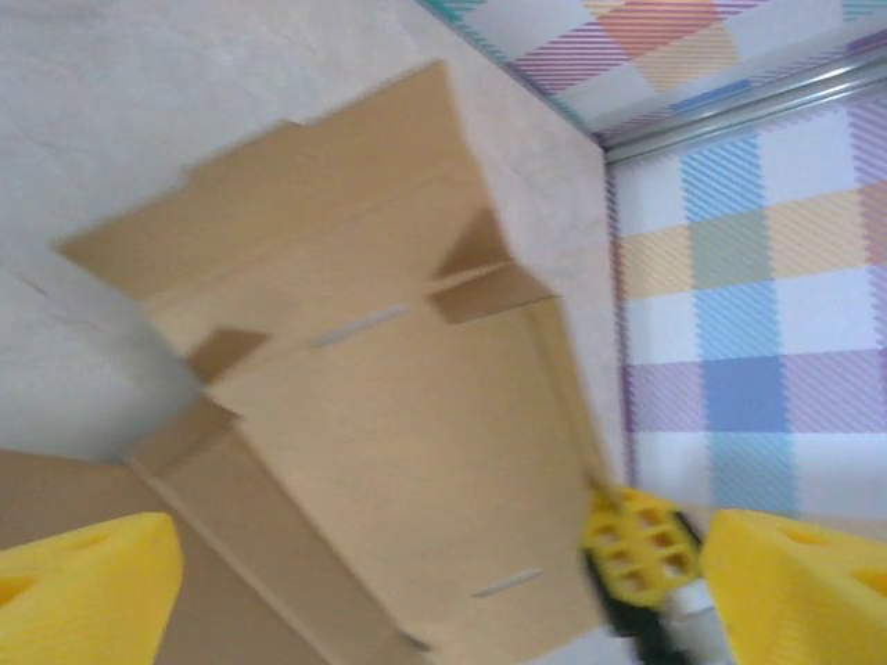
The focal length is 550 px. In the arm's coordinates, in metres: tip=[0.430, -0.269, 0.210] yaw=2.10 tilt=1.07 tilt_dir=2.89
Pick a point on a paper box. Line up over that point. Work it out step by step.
Paper box: pixel (374, 416)
Spot straight below the gripper: (62, 497)
Offset right in the picture ~ 0.095 m
Offset up in the picture ~ 0.031 m
Picture right, in the arm's axes = (cos(yaw), sin(yaw)) = (cos(2.10), sin(2.10)) = (-0.505, 0.863)
Picture up, in the arm's axes = (-sin(yaw), cos(yaw)) = (-0.863, -0.505)
Move = offset right * picture right + offset up * picture up = 0.095 * (-0.505, 0.863) + 0.031 * (-0.863, -0.505) = (-0.075, 0.066) m
Target = tip + move = (0.430, -0.269) + (-0.075, 0.066) = (0.355, -0.203) m
Length of the move = sqrt((-0.075)**2 + 0.066**2) = 0.100 m
Lined up already (within 0.02 m)? 0.100 >= 0.02, so no
